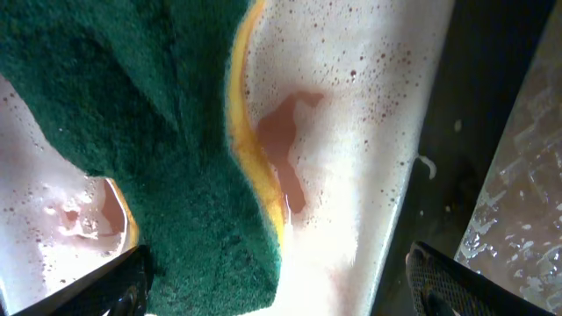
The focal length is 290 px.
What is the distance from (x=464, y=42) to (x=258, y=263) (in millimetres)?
112

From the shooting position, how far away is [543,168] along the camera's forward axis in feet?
0.473

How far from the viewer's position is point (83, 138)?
0.079 metres

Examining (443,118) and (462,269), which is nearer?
(462,269)

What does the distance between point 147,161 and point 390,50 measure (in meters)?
0.096

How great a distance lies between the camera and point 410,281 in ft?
0.312

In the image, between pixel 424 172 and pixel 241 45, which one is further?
pixel 424 172

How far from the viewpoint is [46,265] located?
0.416 ft

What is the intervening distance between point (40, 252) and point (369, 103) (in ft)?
0.512

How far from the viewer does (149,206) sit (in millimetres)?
90

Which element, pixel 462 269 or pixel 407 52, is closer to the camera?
pixel 462 269

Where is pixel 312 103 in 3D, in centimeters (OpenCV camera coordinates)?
(1.2, -2.2, 11.5)

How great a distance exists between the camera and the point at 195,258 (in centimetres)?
9.8

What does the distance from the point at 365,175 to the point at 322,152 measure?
23 mm

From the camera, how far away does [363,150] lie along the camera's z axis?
0.125 metres

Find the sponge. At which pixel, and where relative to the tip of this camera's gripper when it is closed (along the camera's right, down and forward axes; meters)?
[167,132], offset (-0.033, -0.042, -0.011)

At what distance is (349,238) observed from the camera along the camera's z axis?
0.140m

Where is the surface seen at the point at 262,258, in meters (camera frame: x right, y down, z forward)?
(-0.007, 0.037, 0.105)
